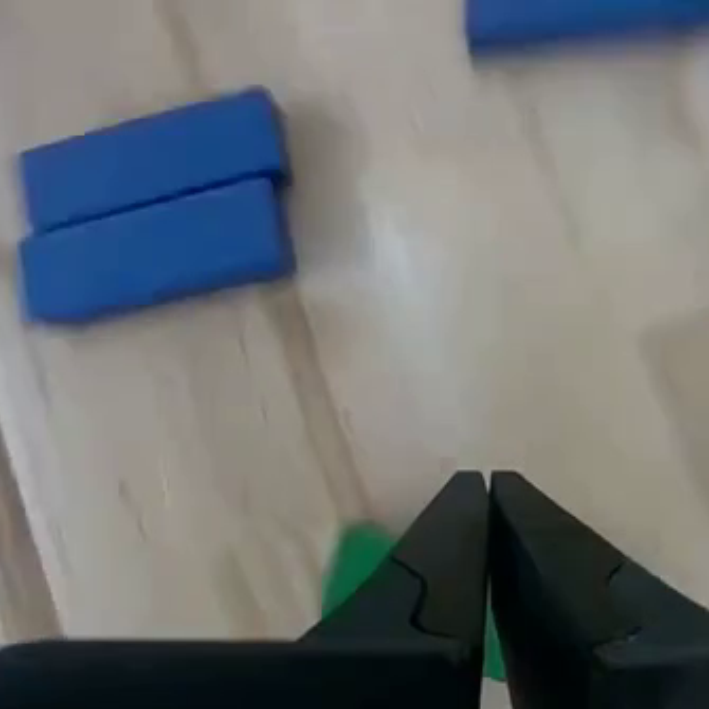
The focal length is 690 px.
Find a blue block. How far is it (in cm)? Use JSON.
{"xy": [200, 147], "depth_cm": 18.5}
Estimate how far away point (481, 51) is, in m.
0.192
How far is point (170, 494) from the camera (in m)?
0.195
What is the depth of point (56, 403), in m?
0.200
